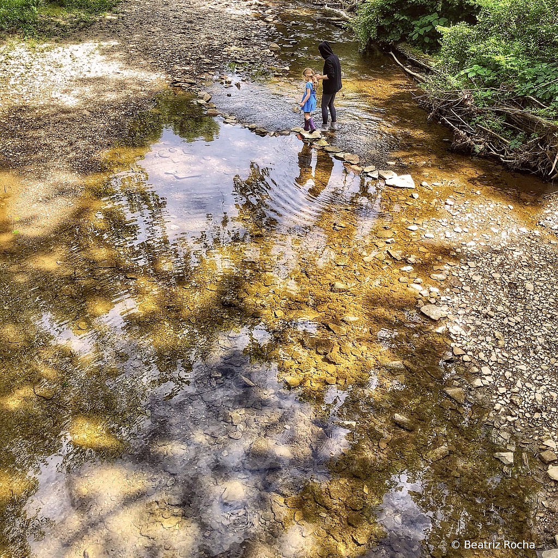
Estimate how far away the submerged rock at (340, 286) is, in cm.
540.2
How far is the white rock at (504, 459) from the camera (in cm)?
369.3
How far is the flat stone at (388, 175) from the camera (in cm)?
767.2
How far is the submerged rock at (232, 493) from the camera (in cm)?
345.5
